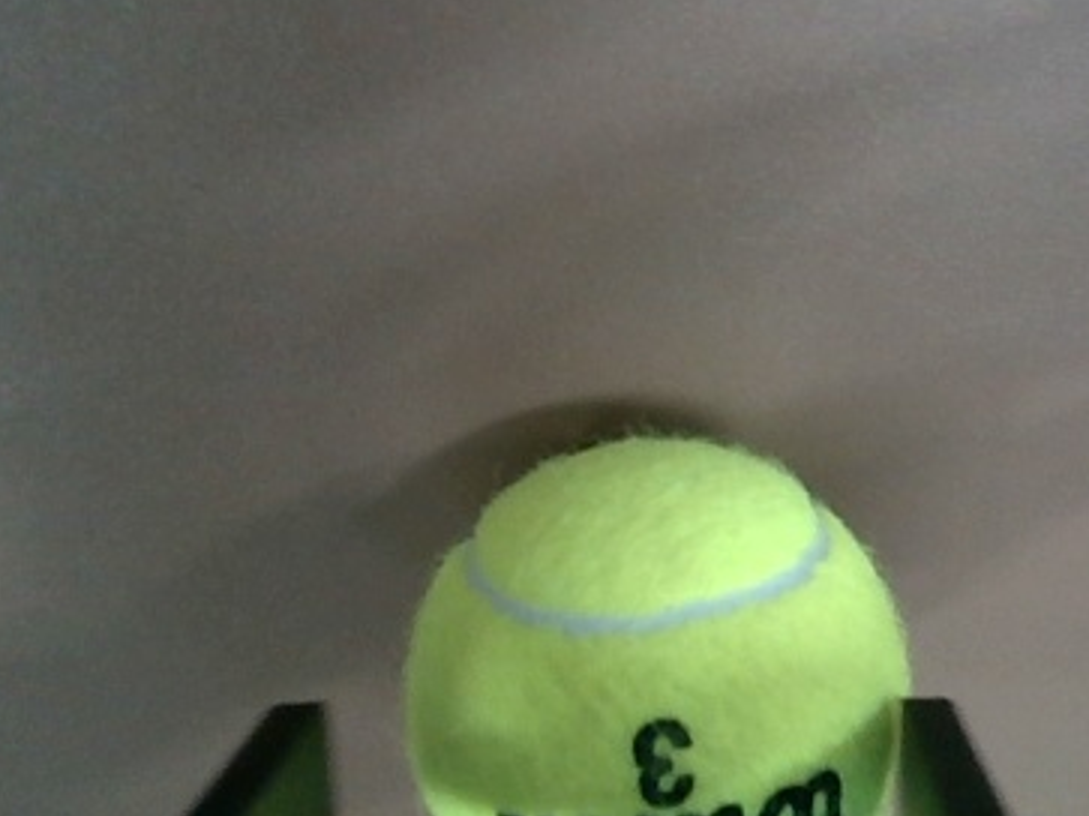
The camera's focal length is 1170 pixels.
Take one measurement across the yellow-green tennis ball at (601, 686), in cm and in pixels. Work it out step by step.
Actual size ≈ 6.1 cm
Edge pixels: (413, 649), (896, 745)
Size in the image = √((896 - 413)² + (745 - 649)²) = 492 px
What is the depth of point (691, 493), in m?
0.144
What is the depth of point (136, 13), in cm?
13.3
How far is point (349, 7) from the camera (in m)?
0.136
